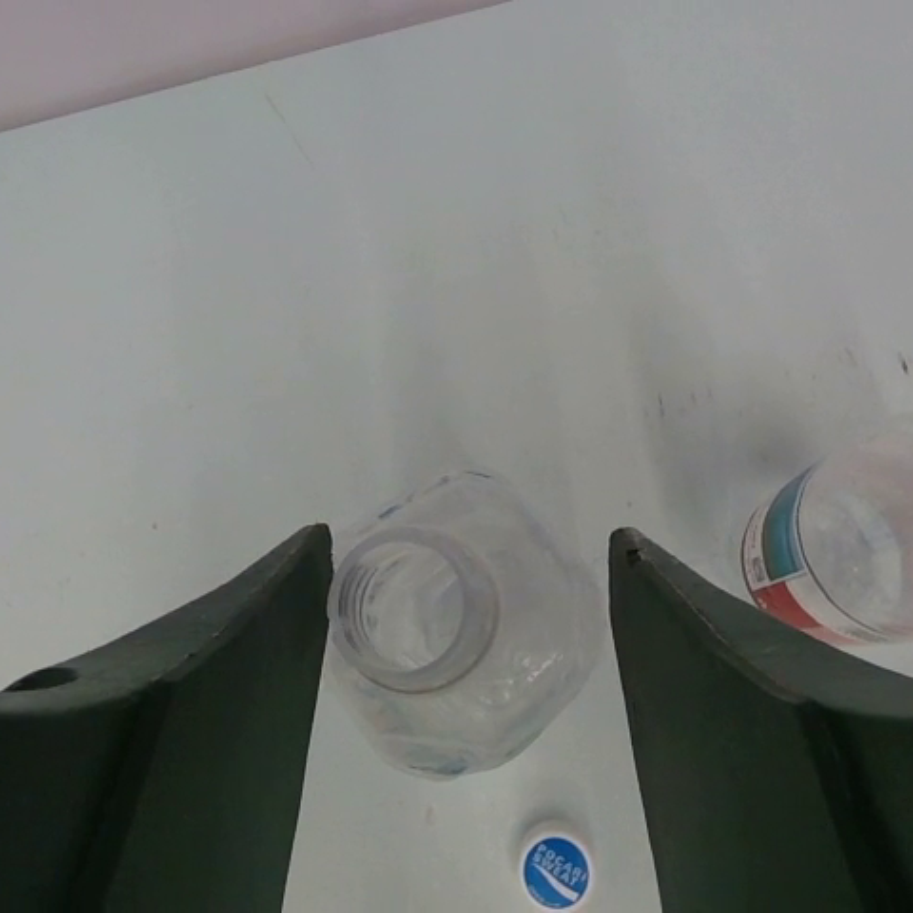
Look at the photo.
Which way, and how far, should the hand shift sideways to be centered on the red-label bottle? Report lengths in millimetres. Right 110 mm
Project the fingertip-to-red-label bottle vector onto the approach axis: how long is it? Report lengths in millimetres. 21 mm
